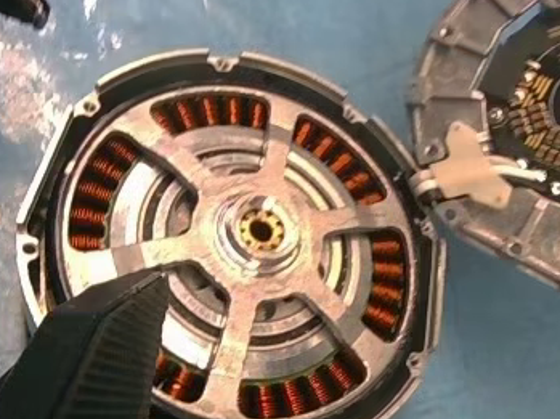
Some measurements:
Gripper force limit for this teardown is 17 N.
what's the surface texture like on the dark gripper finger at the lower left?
It has a ribbed texture of fine parallel ridges.
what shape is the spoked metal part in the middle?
Round, like a wheel
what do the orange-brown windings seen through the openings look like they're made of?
They look like coils of copper wire.
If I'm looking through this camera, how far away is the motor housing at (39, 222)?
about 12.5 cm
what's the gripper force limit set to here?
17 N
